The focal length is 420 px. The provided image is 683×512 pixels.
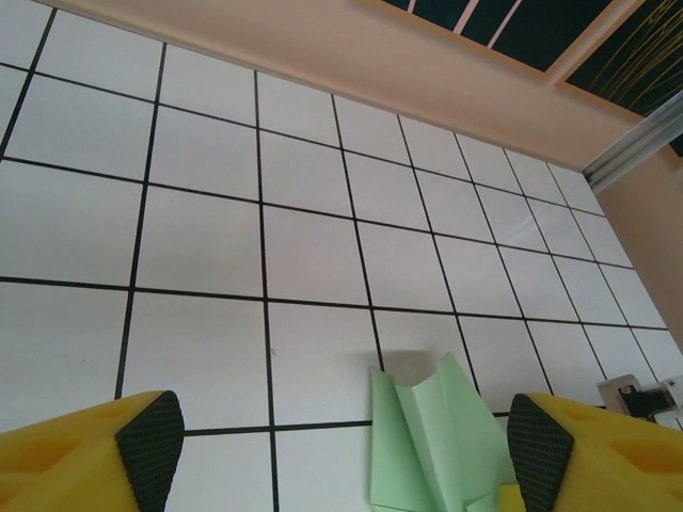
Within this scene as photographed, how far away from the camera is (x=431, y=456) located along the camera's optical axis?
11.25 inches

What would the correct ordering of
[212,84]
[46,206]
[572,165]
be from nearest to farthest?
[46,206] < [212,84] < [572,165]

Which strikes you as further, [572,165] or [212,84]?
[572,165]

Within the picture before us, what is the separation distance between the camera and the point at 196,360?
0.296 meters

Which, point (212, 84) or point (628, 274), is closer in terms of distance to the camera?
point (212, 84)

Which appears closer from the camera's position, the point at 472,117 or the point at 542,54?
the point at 542,54

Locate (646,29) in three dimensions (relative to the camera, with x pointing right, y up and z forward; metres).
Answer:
(0.411, 0.307, 0.561)

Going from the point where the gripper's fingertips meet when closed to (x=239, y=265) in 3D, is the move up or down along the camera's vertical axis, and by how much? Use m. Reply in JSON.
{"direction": "up", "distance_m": 0.029}

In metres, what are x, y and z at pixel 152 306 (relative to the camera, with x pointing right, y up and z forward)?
(-0.134, -0.035, 0.301)

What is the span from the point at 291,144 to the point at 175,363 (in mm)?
264

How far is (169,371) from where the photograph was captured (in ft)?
0.932

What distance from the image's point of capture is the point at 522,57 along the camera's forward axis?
0.570 meters

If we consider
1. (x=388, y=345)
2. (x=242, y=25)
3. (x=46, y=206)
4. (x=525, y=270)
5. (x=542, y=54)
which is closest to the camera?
(x=46, y=206)

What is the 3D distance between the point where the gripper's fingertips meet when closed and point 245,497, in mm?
216

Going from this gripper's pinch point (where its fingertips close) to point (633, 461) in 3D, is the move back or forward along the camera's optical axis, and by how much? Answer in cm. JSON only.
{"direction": "back", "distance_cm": 2.5}

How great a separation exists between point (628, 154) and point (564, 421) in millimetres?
851

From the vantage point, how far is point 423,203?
502mm

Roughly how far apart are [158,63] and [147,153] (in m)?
0.126

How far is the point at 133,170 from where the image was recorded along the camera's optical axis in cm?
35.3

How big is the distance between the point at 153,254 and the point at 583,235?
0.598 metres

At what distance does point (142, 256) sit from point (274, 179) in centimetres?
15.1

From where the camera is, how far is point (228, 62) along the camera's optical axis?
481mm

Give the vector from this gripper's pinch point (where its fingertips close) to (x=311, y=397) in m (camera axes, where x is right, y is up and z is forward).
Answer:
(-0.023, -0.070, 0.224)

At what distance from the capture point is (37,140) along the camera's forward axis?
12.97 inches

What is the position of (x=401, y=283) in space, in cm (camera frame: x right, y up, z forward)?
(6.2, -2.5, 42.0)

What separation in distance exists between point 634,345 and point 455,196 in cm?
30.3

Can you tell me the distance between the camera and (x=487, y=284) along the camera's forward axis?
476mm
